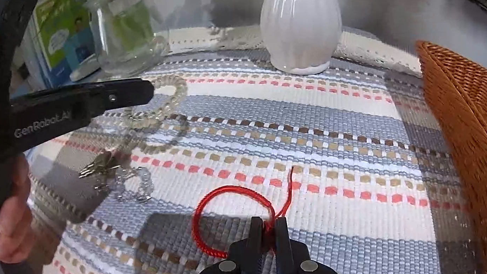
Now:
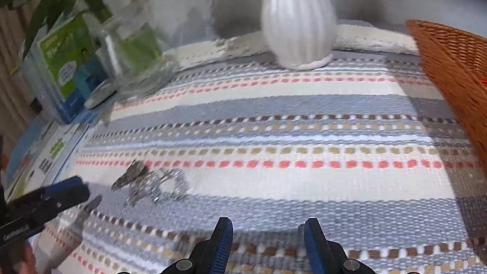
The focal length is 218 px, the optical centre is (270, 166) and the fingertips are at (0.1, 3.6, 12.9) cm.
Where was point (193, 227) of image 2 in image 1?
[153, 235]
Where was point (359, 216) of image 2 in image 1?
[331, 250]
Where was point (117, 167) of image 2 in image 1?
[87, 152]
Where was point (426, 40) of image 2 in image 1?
[433, 65]
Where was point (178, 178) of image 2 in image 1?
[144, 177]
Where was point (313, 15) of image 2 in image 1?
[317, 17]
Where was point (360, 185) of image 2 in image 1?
[337, 216]
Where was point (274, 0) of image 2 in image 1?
out of view
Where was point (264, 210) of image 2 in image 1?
[228, 229]
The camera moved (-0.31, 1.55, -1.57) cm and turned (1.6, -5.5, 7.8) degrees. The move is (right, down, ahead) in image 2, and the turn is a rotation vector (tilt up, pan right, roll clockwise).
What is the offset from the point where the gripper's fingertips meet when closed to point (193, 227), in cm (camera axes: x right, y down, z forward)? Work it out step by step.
Same point in image 1: (153, 235)
Lens distortion: too large to triangulate
Estimated depth ≈ 14.7 cm
Right of the camera ≈ -5.6 cm
Down from the camera ≈ 4.4 cm
Offset = (right, down, depth) - fingertips = (-5.6, 4.4, 14.7) - (0.1, 3.6, 12.9) = (-5.7, 0.8, 1.8) cm
Between the fingers? no
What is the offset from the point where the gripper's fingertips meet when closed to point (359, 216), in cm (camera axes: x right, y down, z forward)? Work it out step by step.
Same point in image 1: (331, 250)
Lens distortion: too large to triangulate
Estimated depth ≈ 13.0 cm
Right of the camera ≈ 5.8 cm
Down from the camera ≈ 3.2 cm
Offset = (right, down, depth) - fingertips = (5.8, 3.2, 13.0) - (0.1, 3.6, 12.9) = (5.7, -0.4, 0.1) cm
Between the fingers? no
